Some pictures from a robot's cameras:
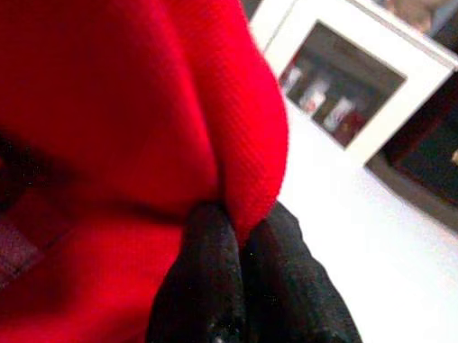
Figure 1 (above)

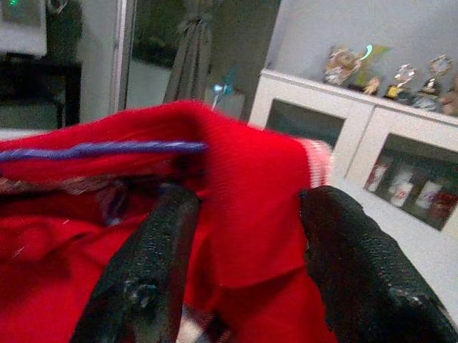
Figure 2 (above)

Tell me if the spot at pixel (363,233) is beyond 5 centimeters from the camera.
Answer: yes
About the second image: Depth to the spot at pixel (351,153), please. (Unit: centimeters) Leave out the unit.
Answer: 88.8
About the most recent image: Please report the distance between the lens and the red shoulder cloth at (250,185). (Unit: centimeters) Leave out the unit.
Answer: 9.1
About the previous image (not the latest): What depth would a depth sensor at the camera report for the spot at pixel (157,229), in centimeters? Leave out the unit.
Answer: 10.2
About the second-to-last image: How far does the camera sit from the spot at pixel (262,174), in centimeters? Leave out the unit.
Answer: 7.3
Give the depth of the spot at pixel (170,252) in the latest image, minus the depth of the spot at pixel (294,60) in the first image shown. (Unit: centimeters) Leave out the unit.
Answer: -82.7
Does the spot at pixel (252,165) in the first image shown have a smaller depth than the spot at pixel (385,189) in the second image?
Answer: yes
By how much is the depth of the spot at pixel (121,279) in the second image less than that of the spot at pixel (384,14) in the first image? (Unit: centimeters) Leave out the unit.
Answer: 74.5
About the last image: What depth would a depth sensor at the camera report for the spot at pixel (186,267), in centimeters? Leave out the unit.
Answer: 7.6
